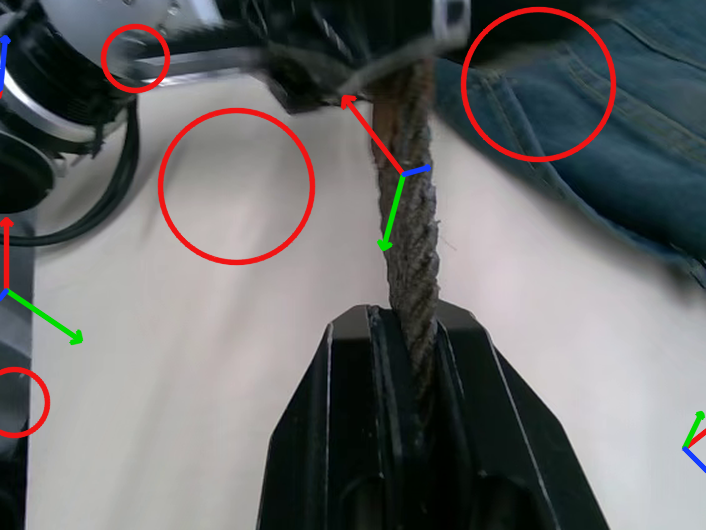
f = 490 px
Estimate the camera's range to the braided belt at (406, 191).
~3.0 in
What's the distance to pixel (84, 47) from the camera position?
~7.7 in
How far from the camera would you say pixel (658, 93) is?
~9.3 in
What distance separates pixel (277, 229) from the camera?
~10.1 in
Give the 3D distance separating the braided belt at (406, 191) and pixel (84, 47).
~7.2 in
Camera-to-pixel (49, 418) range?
~8.9 in
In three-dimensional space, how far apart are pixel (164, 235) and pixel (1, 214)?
~3.3 in
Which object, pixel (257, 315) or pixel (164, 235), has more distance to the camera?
pixel (164, 235)
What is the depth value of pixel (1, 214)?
~10.3 in
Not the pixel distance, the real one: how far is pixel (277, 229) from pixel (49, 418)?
~5.5 in
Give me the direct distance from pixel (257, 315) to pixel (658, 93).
~8.8 in
